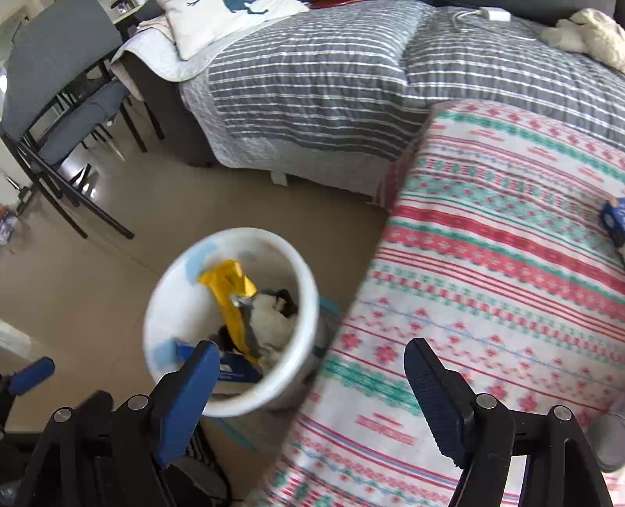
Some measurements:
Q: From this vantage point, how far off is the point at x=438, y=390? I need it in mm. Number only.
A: 75
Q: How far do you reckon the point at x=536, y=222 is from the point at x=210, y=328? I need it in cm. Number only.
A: 39.6
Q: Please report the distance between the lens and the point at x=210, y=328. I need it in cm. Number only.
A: 35.7
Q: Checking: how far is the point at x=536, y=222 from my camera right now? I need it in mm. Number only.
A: 199
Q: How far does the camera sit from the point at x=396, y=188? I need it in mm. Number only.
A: 448
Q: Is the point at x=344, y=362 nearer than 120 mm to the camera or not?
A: No
